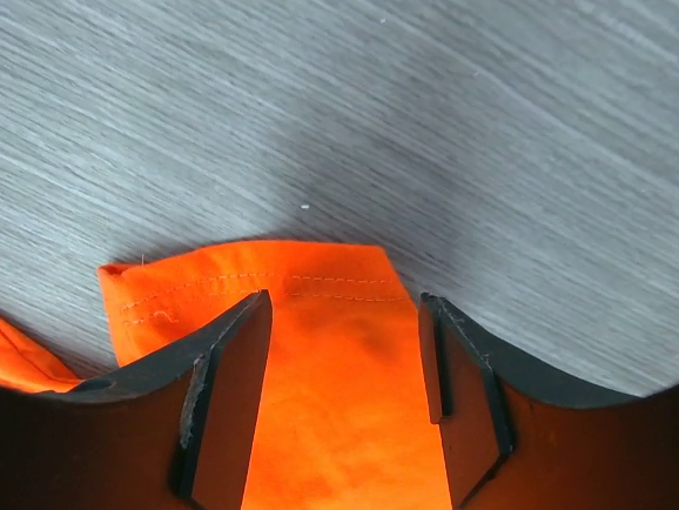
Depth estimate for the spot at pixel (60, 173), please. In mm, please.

The spot at pixel (60, 173) sits about 163 millimeters away.

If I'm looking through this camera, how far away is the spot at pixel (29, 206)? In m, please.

0.167 meters, roughly.

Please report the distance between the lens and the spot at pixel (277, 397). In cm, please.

It's about 17.3 centimeters away.

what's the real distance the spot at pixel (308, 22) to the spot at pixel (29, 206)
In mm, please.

Just about 118 millimeters.

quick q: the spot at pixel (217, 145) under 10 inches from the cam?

Yep.

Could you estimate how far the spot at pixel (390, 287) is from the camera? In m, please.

Close to 0.163 meters.

